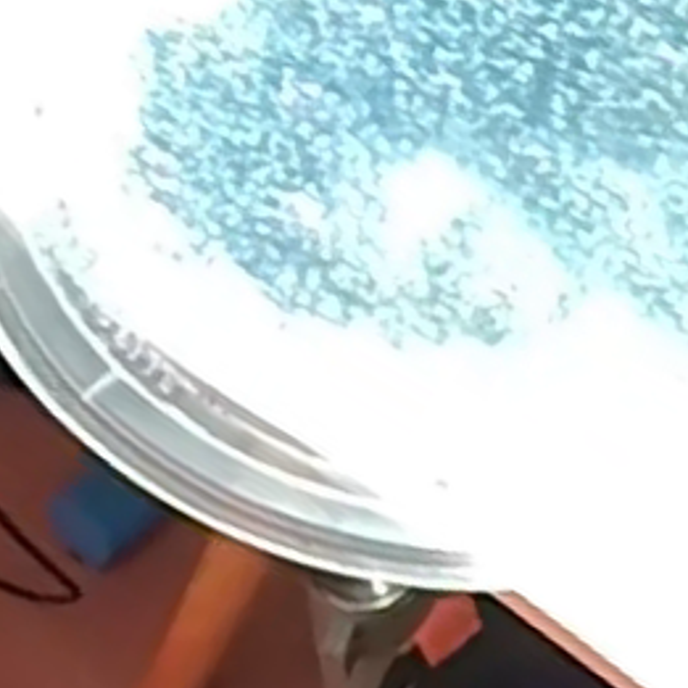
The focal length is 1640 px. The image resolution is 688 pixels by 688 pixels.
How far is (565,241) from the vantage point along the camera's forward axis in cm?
36.7

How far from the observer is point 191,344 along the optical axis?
35.9 centimetres

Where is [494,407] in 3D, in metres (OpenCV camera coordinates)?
(0.032, 0.014, 0.353)

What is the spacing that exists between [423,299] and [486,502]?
0.160 feet

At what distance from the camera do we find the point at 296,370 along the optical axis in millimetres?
357

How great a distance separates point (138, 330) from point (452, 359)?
6.8 centimetres

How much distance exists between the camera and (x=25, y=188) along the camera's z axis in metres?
0.37

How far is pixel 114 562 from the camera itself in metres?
1.08

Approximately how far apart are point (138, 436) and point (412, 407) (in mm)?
58

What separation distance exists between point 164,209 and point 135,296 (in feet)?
0.07

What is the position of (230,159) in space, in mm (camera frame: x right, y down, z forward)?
(-25, -41, 368)

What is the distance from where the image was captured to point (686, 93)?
0.38 meters

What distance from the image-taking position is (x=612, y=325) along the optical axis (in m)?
0.36

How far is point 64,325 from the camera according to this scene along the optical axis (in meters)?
0.35

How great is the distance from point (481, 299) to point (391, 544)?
0.06 meters

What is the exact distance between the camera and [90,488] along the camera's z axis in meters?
1.09

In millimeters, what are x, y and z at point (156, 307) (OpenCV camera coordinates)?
(-41, -8, 362)
